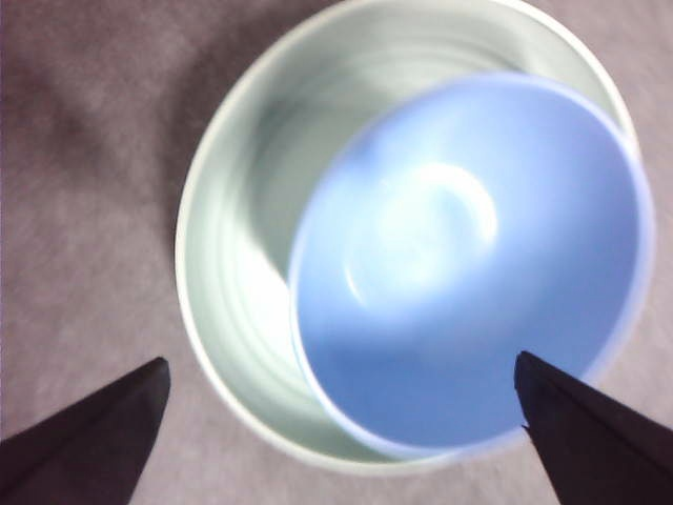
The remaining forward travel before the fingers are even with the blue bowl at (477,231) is 101 mm.
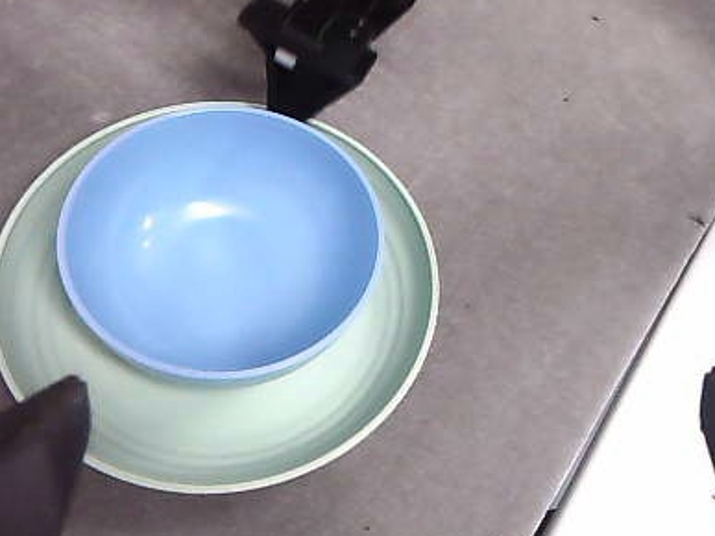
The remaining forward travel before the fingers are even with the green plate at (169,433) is 194 mm.
